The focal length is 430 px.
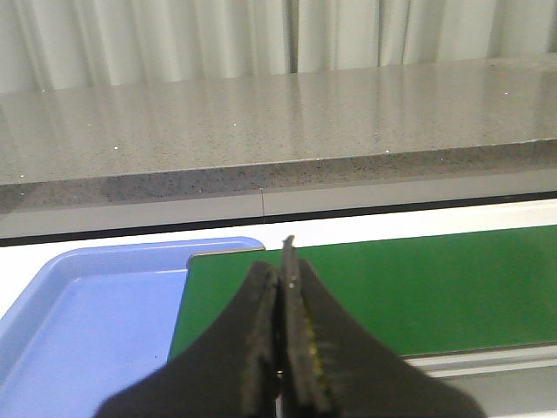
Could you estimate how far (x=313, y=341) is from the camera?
0.245ft

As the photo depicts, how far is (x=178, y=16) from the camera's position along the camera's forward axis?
3.483 ft

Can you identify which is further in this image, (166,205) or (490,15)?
(490,15)

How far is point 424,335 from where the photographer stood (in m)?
0.317

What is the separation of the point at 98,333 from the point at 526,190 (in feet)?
1.947

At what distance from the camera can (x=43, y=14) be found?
39.79 inches

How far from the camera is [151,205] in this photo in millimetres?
592

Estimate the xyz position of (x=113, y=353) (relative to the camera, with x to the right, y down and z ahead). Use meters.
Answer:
(-0.155, 0.153, 0.401)

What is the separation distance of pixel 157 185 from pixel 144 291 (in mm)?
155

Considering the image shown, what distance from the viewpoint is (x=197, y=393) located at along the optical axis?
6.2 cm

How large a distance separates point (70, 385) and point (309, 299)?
1.214 ft

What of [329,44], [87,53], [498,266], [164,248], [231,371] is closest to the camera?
[231,371]

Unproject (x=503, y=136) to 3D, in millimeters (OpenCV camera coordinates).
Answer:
(314, -75, 602)

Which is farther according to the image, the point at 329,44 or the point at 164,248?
the point at 329,44

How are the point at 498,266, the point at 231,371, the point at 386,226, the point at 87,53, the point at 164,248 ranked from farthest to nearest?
the point at 87,53 → the point at 386,226 → the point at 164,248 → the point at 498,266 → the point at 231,371

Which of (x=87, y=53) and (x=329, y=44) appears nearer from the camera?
(x=87, y=53)

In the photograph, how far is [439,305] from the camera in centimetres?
34.3

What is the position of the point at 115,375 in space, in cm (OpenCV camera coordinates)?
(-14.4, 16.4, 37.9)

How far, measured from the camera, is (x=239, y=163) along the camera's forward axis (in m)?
0.582

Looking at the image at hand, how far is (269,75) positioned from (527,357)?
0.966 metres

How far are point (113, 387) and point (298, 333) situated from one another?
353 millimetres

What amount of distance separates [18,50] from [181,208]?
757mm

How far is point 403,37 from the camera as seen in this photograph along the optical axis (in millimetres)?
1157
